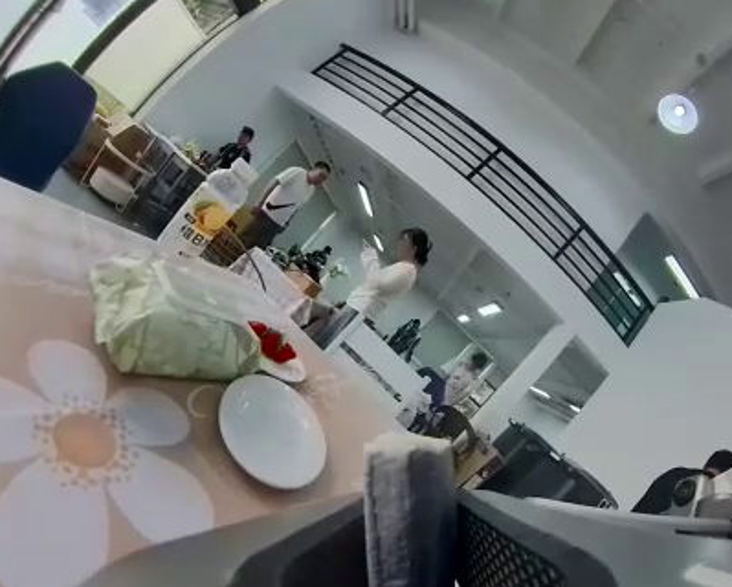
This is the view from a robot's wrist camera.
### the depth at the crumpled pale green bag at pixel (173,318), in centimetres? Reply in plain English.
Measured from the camera, the crumpled pale green bag at pixel (173,318) is 20.5 cm away.

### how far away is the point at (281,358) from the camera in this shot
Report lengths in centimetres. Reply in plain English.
The camera sees the point at (281,358) at a depth of 42.9 cm.

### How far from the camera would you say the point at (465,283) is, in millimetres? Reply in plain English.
The distance between the lens and the point at (465,283) is 4515 mm.

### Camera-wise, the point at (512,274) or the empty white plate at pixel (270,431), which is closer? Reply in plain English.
When the point at (512,274) and the empty white plate at pixel (270,431) are compared by distance to the camera, the closer is the empty white plate at pixel (270,431).

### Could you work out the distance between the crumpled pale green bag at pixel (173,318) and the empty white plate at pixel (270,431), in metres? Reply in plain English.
Between the crumpled pale green bag at pixel (173,318) and the empty white plate at pixel (270,431), the distance is 0.140 m.

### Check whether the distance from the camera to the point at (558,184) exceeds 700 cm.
no

